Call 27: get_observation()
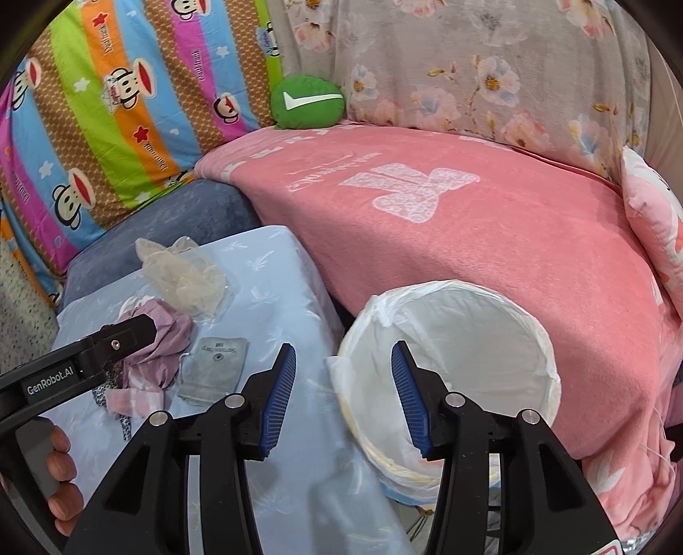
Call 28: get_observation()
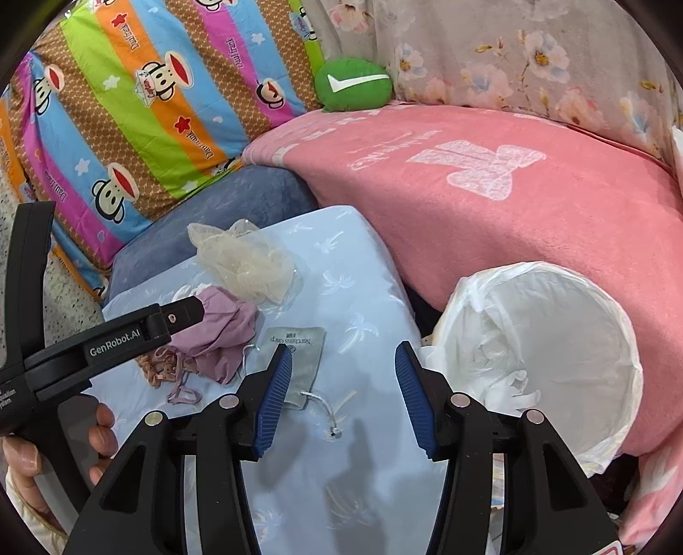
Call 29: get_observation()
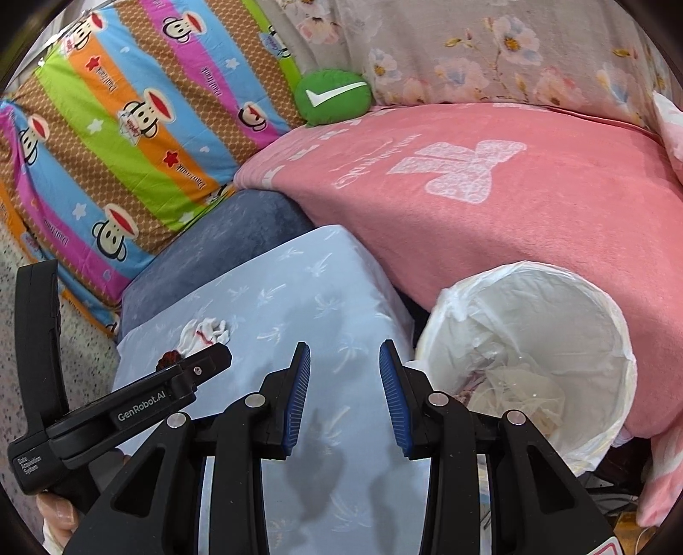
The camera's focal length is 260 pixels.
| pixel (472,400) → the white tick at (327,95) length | 123.1 centimetres |
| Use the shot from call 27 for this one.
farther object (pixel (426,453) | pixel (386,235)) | pixel (386,235) |
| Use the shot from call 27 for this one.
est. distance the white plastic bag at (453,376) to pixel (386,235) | 26.6 centimetres |
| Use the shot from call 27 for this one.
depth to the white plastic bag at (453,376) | 41.7 centimetres |
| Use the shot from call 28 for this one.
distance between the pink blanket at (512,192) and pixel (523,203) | 3.2 centimetres |
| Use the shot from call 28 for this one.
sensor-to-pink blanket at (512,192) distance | 32.0 centimetres |
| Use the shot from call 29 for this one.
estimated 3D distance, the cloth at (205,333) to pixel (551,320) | 51.9 centimetres |
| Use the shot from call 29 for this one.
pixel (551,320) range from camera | 27.6 centimetres |
